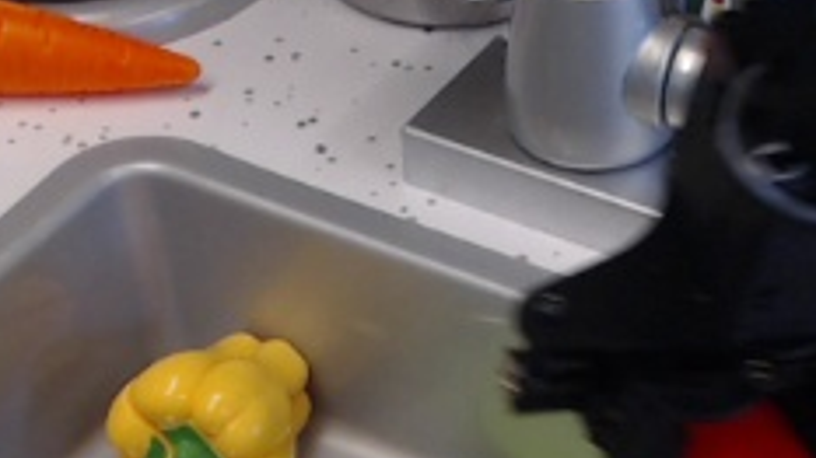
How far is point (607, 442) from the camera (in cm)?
42.6
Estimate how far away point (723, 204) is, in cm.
39.6
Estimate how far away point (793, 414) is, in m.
0.459
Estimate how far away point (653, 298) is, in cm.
40.6
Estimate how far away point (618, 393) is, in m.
0.416
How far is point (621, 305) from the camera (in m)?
0.404
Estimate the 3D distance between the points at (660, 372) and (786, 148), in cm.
6.1
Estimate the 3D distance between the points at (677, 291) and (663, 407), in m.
0.023
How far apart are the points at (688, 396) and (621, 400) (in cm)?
1.4
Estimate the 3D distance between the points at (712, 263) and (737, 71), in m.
0.040
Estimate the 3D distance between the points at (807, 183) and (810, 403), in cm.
8.9
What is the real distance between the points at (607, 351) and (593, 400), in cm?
1.0
